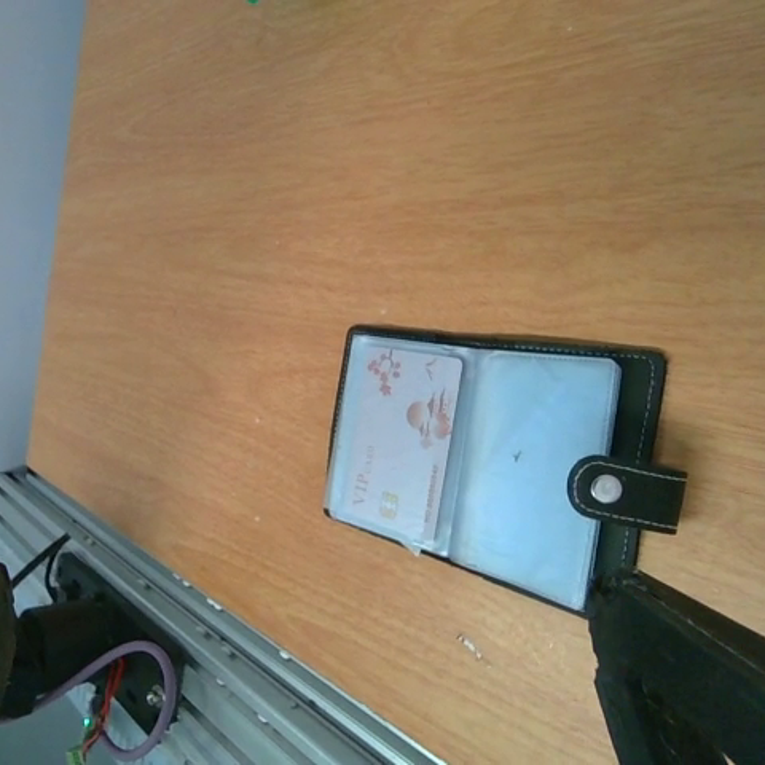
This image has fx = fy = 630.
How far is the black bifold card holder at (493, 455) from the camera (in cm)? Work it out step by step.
Real size ≈ 10.3 cm
Edges: (496, 580), (521, 338)
Apparent size = √((521 - 496)² + (580 - 338)²) = 243 px
Depth = focal length · real size / apparent size = 630 · 10.3 / 243 = 26.7 cm
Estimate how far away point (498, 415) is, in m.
0.266
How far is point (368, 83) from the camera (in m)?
0.344
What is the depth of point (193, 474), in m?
0.442
